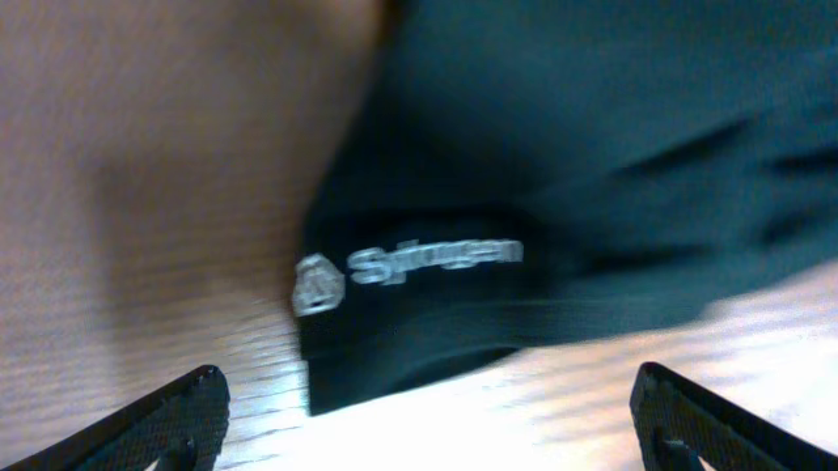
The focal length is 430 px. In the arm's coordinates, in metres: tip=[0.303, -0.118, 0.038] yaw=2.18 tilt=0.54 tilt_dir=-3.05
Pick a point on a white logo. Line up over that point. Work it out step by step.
White logo: pixel (318, 289)
Where the gripper would land: (388, 350)
Gap right in the picture: about -0.020 m
Gap up in the picture: about 0.018 m
Picture right, in the arm's axes = (cos(yaw), sin(yaw)) = (cos(2.18), sin(2.18)) = (-0.572, 0.820)
Picture up, in the arm's axes = (-sin(yaw), cos(yaw)) = (-0.820, -0.572)
Move = gap right * picture right + gap up * picture up = -0.020 * (-0.572, 0.820) + 0.018 * (-0.820, -0.572) = (-0.003, -0.027) m
Target = tip + move = (0.303, -0.118) + (-0.003, -0.027) = (0.300, -0.145) m
Distance to move = sqrt((-0.003)^2 + (-0.027)^2) = 0.027 m
Lined up to begin with (within 0.02 m)? 0.027 >= 0.02, so no
